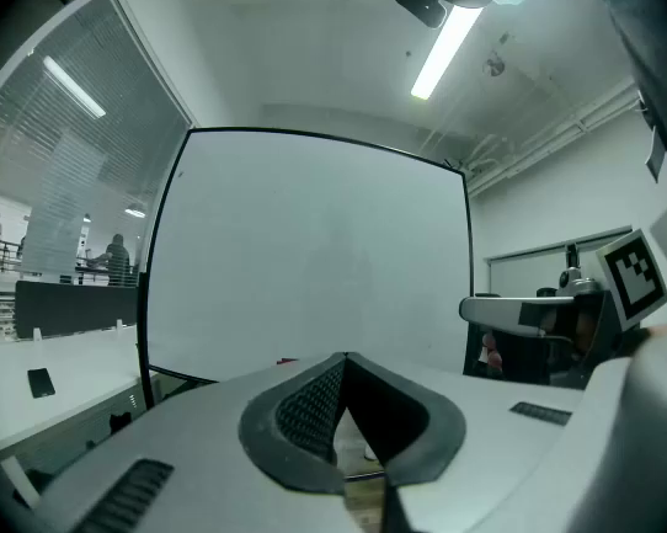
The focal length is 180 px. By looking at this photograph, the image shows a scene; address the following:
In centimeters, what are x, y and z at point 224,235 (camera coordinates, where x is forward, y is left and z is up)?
(49.8, 31.6, 8.7)

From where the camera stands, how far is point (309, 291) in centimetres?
51.2

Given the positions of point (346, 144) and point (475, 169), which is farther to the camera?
point (475, 169)

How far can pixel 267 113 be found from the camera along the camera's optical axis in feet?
7.14

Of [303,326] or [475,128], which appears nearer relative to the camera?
[303,326]

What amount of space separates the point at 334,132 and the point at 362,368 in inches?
122.17

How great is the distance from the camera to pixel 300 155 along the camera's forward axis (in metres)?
0.55

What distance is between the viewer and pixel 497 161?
1921 mm

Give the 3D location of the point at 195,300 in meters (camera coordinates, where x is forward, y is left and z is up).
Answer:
(0.469, 0.397, -0.100)

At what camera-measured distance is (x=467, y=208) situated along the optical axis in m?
0.63

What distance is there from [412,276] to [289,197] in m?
0.45

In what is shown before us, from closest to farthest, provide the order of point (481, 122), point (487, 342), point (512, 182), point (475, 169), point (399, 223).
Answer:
point (487, 342) → point (399, 223) → point (481, 122) → point (512, 182) → point (475, 169)

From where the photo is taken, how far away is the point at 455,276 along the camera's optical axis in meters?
0.59

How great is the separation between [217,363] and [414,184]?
33.87 inches

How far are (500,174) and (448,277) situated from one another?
2856 millimetres

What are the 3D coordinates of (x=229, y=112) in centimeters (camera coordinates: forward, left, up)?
(160.6, 121.3, 173.0)

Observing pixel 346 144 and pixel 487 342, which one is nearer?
pixel 487 342

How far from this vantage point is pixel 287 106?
206.3 cm

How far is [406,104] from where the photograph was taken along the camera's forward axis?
1.82m

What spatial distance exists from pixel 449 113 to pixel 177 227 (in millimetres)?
2901

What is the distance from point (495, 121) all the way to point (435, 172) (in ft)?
8.34

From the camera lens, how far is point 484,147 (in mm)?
1983

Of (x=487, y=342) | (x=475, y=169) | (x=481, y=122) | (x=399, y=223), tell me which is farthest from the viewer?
(x=475, y=169)
